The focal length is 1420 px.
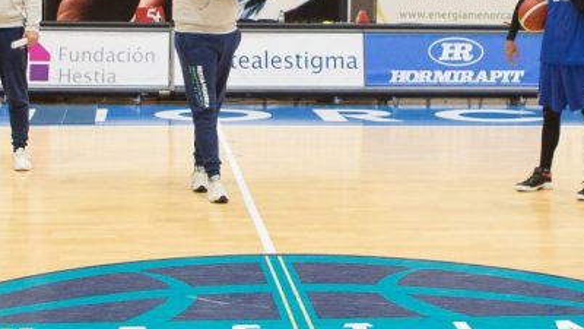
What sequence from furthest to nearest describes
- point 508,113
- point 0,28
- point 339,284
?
point 508,113, point 0,28, point 339,284

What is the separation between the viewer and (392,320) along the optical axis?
6034 mm

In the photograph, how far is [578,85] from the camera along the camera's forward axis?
9.55 metres

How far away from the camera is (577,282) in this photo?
6.88 meters

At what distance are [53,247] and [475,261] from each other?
228 centimetres

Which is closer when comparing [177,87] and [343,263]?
[343,263]

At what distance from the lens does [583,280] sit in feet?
22.8

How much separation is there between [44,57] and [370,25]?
3.83 m

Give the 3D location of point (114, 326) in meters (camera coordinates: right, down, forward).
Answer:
(-0.74, 0.67, 5.92)

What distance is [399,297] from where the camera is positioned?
256 inches

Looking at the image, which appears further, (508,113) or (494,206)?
(508,113)

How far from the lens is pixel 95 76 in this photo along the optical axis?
16.4m

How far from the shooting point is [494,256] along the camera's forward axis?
24.8ft

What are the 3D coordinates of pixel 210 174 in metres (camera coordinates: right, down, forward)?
(-0.54, 0.07, 9.46)

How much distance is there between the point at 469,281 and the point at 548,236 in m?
1.47

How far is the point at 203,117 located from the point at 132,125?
15.8 ft

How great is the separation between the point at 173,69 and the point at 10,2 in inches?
223

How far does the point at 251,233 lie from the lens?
8.22 metres

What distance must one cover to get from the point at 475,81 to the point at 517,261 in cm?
951

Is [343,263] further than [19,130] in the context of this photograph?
No

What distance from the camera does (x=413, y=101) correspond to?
56.4 feet

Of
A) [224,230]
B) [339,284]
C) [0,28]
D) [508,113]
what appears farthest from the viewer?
[508,113]

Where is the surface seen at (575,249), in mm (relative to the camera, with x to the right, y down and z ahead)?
(1566, 467, 7813)
